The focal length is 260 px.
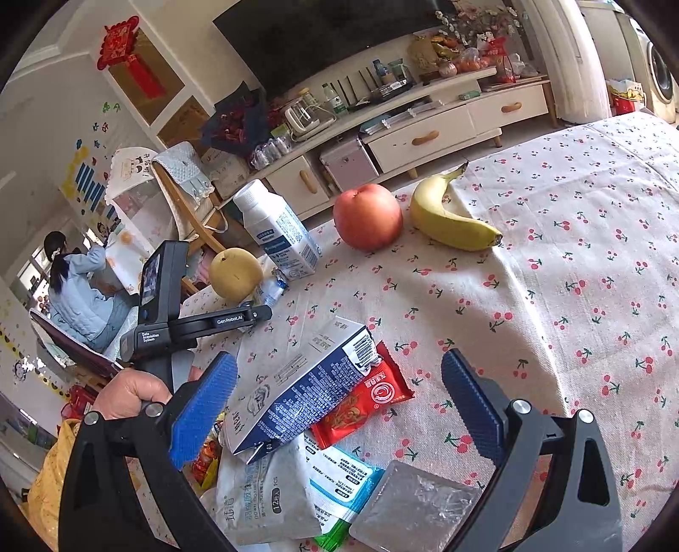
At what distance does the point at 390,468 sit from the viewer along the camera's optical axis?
13.1cm

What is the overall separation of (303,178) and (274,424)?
4.257ft

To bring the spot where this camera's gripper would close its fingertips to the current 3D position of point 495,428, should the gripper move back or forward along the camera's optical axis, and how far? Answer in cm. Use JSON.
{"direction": "back", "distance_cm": 6.8}

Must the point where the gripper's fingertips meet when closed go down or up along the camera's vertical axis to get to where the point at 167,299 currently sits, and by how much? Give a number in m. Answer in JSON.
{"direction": "up", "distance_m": 0.020}

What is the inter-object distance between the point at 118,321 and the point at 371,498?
1.561m

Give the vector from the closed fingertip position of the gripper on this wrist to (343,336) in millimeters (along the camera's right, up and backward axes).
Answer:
(1, -1, -46)

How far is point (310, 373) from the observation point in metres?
0.161

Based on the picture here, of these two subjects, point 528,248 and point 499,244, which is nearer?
point 528,248

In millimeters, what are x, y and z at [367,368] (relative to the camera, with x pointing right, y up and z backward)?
(18, -60, -173)

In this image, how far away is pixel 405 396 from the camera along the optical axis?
16.0 centimetres

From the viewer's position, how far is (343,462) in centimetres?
14.3

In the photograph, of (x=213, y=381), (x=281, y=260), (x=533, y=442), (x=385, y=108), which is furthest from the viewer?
(x=385, y=108)

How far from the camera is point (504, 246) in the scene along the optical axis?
20.2 centimetres

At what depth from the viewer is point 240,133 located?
113.5 centimetres

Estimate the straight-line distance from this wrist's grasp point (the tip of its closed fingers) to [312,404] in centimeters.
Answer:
6.0

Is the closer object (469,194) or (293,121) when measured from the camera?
(469,194)

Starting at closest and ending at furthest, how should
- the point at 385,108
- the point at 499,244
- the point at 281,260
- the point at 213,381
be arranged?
1. the point at 213,381
2. the point at 499,244
3. the point at 281,260
4. the point at 385,108

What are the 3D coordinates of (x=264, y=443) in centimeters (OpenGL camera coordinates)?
(-5.2, -10.9, -14.6)

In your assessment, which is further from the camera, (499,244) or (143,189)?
(143,189)

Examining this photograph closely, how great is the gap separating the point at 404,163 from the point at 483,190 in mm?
1052

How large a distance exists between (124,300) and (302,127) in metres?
1.381

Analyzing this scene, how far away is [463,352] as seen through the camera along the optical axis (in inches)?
6.66

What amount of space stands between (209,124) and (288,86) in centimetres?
50.9

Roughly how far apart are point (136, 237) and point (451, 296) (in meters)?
1.412

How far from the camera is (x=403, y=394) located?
0.161 meters

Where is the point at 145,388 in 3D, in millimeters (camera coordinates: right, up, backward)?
(-151, -83, -147)

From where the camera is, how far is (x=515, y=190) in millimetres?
239
